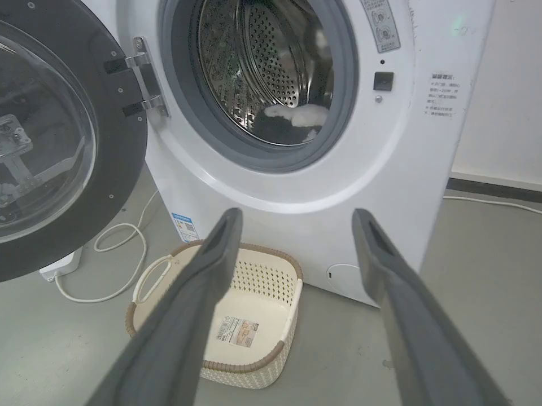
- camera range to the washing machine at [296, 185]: 0.500 m
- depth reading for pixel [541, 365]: 0.458 m
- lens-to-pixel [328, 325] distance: 0.590 m
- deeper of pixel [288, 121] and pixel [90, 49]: pixel [288, 121]
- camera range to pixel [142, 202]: 1.081 m
